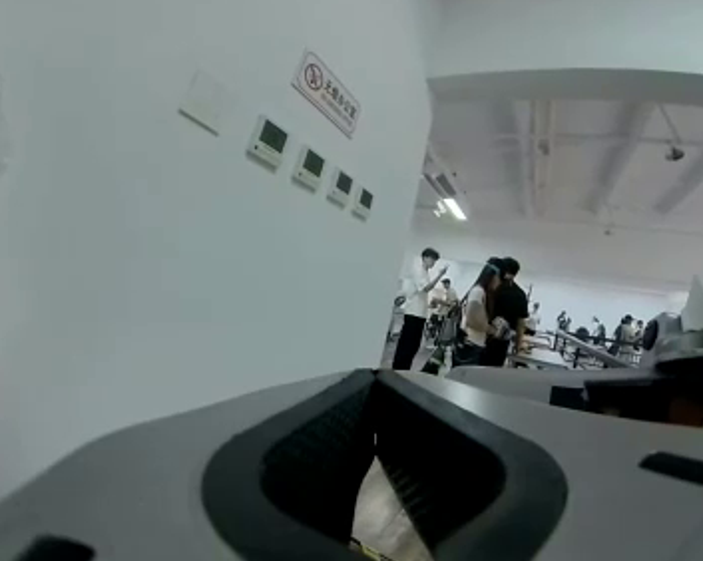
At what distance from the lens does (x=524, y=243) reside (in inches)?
194.79

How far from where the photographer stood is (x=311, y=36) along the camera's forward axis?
0.569 m

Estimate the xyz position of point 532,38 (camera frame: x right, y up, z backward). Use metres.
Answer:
(0.809, 1.044, -0.923)

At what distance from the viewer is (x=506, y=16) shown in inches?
38.49

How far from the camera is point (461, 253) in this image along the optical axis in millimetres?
5293

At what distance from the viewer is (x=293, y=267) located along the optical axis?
712 mm

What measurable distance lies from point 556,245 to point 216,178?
5912 mm

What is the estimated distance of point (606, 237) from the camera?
4.345 metres

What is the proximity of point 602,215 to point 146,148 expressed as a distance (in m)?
6.143

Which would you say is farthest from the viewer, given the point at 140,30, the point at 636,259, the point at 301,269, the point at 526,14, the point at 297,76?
the point at 636,259

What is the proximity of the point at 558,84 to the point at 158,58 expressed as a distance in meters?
1.461

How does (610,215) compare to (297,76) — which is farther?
(610,215)

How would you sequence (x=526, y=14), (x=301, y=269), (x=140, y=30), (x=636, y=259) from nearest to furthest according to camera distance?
(x=140, y=30) → (x=301, y=269) → (x=526, y=14) → (x=636, y=259)

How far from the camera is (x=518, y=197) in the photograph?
14.658 ft

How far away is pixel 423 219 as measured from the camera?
5277 millimetres

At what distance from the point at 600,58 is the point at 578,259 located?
16.065ft

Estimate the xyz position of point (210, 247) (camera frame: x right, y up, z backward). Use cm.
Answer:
(-25.8, 5.4, -52.0)

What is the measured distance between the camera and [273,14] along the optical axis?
47.2 cm

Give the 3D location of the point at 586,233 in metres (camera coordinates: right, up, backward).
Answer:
(4.324, 0.714, -4.589)

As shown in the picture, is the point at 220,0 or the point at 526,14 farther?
the point at 526,14

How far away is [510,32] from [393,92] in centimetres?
74.4

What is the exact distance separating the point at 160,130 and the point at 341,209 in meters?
0.509

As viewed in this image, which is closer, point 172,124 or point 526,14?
point 172,124
